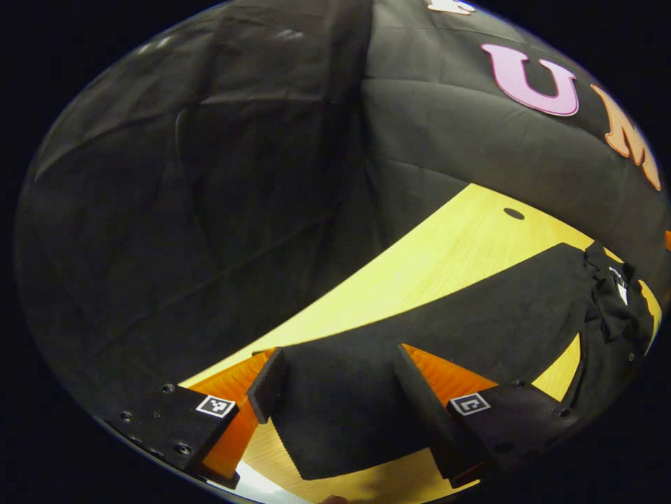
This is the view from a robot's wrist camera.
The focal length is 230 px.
Prompt: Is the surface at (495, 246) less than 5 inches away from where the picture was taken? Reply YES or NO.
Response: NO

Prompt: The yellow wooden table at (438, 259) is how far from the camera?
Response: Depth: 9.4 inches.

Prompt: Using depth, how far is the yellow wooden table at (438, 259) from the surface at (433, 136)?
Response: Roughly 20.6 inches.

Prompt: Which is at a greater distance from the camera, the surface at (157, 259) or the surface at (433, 136)?
Response: The surface at (433, 136) is further away.

Prompt: What is the true 3D distance from the surface at (157, 259) to the surface at (253, 161)?
Response: Close to 10.3 inches.

Prompt: What depth would a depth sensor at the camera report for the surface at (152, 250)?
Response: The depth is 10.5 inches.

Prompt: How far off is the surface at (409, 286) from whoever took this picture?
Response: The depth is 8.0 inches.

